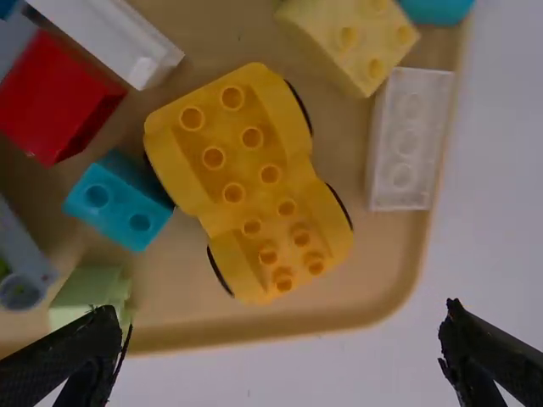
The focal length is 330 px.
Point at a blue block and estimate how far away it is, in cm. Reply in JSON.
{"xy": [120, 201], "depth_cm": 11.6}
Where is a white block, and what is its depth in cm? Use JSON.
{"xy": [411, 140], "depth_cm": 15.4}
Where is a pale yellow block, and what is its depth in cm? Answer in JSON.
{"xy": [352, 38], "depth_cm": 12.4}
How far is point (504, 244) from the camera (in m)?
0.207
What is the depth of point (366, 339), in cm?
20.4
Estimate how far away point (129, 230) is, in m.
0.118
